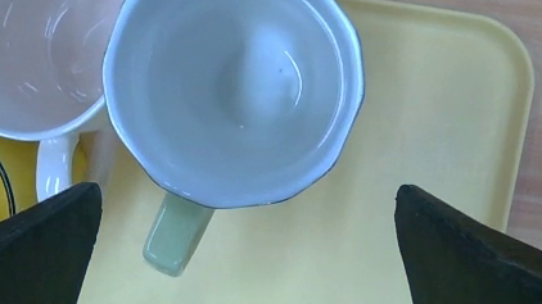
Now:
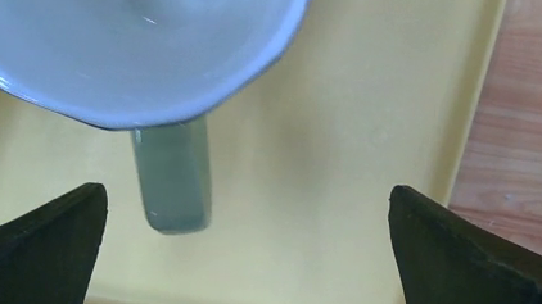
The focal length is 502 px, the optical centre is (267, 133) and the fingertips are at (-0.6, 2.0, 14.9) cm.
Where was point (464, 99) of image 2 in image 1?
[501, 190]
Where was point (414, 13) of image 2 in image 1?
[452, 120]
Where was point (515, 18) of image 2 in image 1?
out of view
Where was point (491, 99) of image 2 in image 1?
[527, 189]
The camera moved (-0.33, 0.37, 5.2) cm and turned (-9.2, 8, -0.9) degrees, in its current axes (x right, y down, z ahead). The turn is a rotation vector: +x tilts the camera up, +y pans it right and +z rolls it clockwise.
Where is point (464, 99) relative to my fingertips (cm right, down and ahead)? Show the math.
Same point in image 1: (501, 190)
Lens distortion: small
Corrected for the turn = (501, 190) rotated by (9.2, -8, 0.9) degrees = (419, 111)
Parallax in x = 419 - 464 = -45 px
Pixels from centre = 419 - 267 = 152 px
Depth = (focal length * move right - pixels from centre * move ahead) / parallax = (502 * (-0.33) - 152 * 5.2) / (-45) = (-165.66 - 790.4) / (-45) = -956.06 / (-45) = 21.2 cm
Right of the camera = (x - centre x) * depth / focal length = (464 - 267) * 21.2 / 502 = 8.3 cm
Down from the camera = (y - centre y) * depth / focal length = (99 - 133) * 21.2 / 502 = -1.4 cm
Offset = (right, down, depth) - fingertips = (8.3, -1.4, 21.2) - (-0.6, 2.0, 14.9) = (8.9, -3.4, 6.3) cm
If I closed now, would that point be between the fingertips? no
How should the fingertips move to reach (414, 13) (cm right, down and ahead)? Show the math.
Same point in image 1: (452, 120)
Lens distortion: small
Corrected for the turn = (452, 120) rotated by (9.2, -8, 0.9) degrees = (379, 43)
Parallax in x = 379 - 414 = -35 px
Pixels from centre = 379 - 267 = 112 px
Depth = (focal length * move right - pixels from centre * move ahead) / parallax = (502 * (-0.33) - 112 * 5.2) / (-35) = (-165.66 - 582.4) / (-35) = -748.06 / (-35) = 21.4 cm
Right of the camera = (x - centre x) * depth / focal length = (414 - 267) * 21.4 / 502 = 6.3 cm
Down from the camera = (y - centre y) * depth / focal length = (13 - 133) * 21.4 / 502 = -5.1 cm
Offset = (right, down, depth) - fingertips = (6.3, -5.1, 21.4) - (-0.6, 2.0, 14.9) = (6.9, -7.1, 6.5) cm
If I closed now, would that point be between the fingertips? no
